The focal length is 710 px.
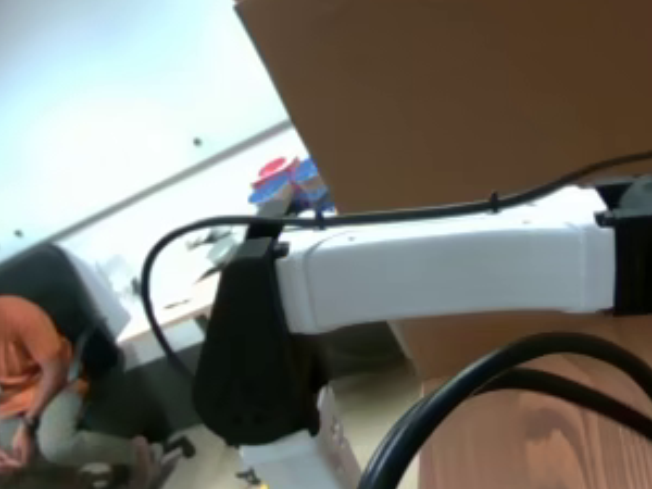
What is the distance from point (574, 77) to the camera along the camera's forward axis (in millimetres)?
881

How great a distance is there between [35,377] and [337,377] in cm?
117.3

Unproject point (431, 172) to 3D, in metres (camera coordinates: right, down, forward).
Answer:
(0.147, -0.098, 0.977)

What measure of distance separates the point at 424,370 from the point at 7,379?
2.063 meters

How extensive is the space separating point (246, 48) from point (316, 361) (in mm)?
2149

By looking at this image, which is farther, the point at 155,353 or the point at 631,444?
the point at 155,353

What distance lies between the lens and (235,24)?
2.431 metres

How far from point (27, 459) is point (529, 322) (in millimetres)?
2207

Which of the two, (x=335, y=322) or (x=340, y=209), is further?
(x=340, y=209)

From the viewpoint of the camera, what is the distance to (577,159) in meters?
0.921

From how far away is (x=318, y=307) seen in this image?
0.388 m

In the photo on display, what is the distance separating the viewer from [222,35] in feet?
8.033

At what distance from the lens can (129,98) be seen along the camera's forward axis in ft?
8.432

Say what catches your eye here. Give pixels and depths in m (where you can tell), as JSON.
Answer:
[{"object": "cable", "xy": [546, 379]}, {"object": "seated person", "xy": [1, 368], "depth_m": 2.635}]

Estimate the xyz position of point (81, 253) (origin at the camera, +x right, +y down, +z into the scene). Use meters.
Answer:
(-0.961, 0.038, 2.835)

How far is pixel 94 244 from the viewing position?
2.813m

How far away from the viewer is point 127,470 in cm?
279.4
